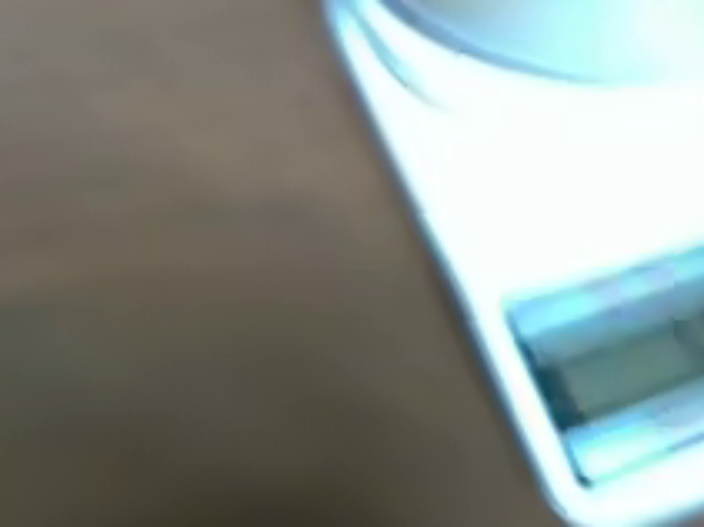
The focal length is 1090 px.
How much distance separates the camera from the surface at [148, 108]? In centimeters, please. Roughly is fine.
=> The camera is 32 cm from the surface at [148, 108].
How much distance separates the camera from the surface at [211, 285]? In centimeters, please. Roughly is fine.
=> The camera is 29 cm from the surface at [211, 285].
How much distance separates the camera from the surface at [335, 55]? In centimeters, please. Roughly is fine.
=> The camera is 33 cm from the surface at [335, 55].
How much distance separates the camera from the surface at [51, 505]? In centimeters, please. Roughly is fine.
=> The camera is 26 cm from the surface at [51, 505].
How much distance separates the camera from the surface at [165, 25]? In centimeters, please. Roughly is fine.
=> The camera is 34 cm from the surface at [165, 25].
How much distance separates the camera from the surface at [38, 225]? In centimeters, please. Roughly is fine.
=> The camera is 30 cm from the surface at [38, 225].
